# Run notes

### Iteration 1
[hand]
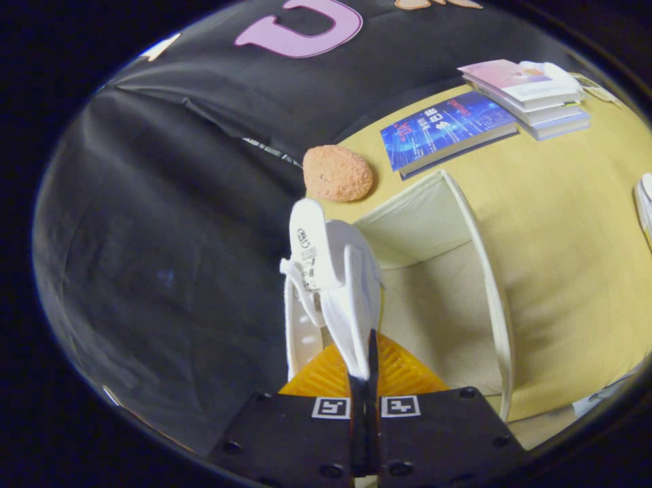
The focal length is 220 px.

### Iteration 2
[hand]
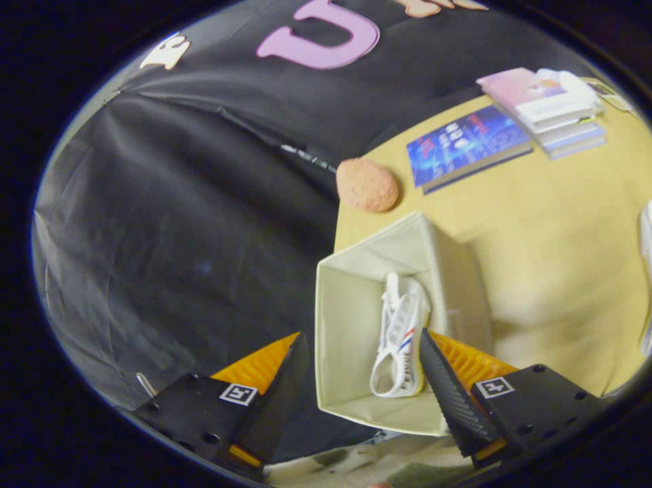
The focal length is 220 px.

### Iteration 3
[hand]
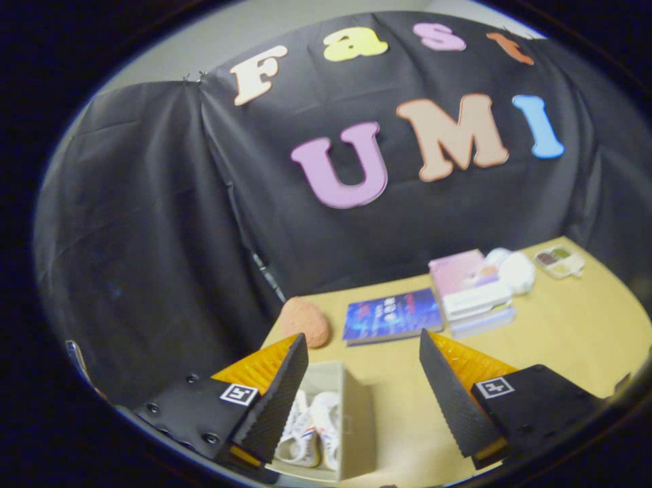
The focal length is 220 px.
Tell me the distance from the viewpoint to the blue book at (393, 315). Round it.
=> about 54 centimetres
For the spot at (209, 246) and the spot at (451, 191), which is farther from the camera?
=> the spot at (209, 246)
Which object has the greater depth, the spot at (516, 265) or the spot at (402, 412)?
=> the spot at (516, 265)
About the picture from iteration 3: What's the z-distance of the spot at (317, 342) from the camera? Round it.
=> about 55 centimetres
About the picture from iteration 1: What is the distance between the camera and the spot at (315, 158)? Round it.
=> about 45 centimetres
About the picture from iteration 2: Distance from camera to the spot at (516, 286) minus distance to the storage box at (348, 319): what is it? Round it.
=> about -11 centimetres
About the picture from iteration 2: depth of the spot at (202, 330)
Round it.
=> about 56 centimetres
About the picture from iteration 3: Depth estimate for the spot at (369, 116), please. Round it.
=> about 62 centimetres
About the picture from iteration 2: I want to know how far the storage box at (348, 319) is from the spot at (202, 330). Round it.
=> about 50 centimetres
